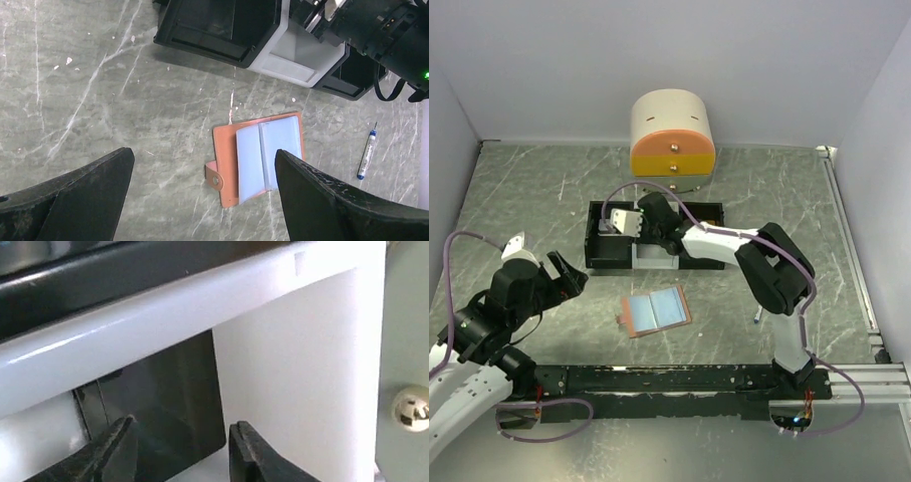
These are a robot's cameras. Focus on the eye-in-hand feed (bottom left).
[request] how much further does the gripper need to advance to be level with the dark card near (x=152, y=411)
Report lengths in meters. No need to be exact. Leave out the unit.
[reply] 0.02
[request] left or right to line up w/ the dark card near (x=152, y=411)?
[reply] left
